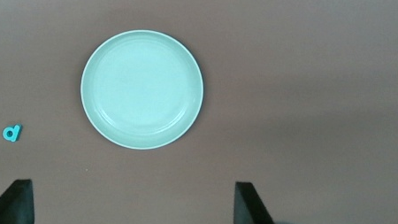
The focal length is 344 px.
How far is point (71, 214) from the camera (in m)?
0.62
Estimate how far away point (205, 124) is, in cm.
58.7
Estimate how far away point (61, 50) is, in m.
0.57
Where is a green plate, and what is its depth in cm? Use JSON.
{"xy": [141, 89], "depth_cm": 57.4}
